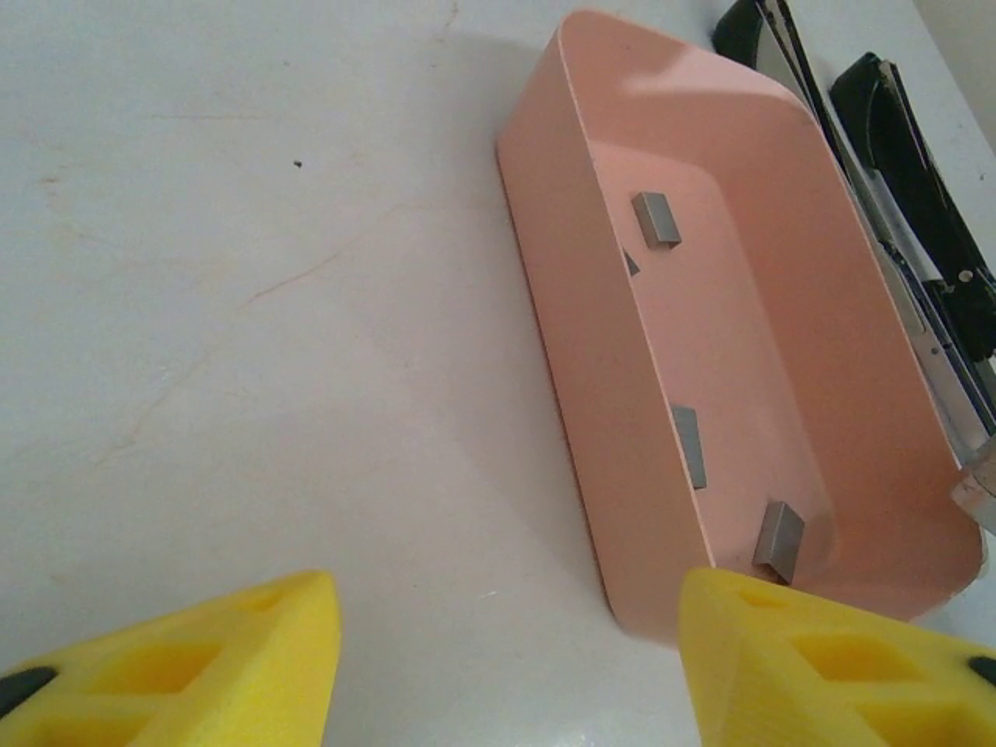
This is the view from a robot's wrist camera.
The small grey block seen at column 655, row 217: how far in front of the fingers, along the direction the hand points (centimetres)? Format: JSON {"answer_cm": 15.2}
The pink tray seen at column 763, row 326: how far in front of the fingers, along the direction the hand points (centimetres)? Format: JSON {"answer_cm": 15.8}
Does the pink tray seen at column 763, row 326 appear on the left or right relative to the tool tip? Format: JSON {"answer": "right"}
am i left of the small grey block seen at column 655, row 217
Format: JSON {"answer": true}
